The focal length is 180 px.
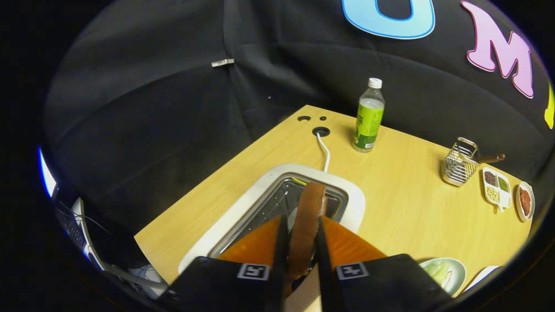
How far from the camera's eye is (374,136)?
0.402 meters

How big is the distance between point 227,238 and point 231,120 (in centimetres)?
74.5

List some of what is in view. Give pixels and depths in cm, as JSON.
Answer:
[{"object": "white toaster", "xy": [353, 200], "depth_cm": 15.4}]

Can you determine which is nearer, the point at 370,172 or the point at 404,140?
the point at 370,172

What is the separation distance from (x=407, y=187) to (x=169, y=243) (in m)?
0.544

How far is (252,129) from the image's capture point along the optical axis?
883 mm

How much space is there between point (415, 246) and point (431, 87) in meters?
0.521

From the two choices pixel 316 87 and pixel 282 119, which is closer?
pixel 316 87

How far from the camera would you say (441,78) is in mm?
316

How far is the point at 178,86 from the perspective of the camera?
56.9 centimetres

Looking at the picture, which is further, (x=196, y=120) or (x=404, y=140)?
(x=196, y=120)

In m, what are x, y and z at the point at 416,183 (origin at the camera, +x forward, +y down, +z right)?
(0.328, 0.082, 0.324)

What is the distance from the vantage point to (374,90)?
1.106 feet

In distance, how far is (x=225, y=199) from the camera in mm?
375

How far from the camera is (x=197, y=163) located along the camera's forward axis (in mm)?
772

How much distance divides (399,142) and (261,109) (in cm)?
61.7

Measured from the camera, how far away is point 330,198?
0.172 meters

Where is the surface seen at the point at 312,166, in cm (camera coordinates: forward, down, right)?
(42.8, 2.9, 8.4)
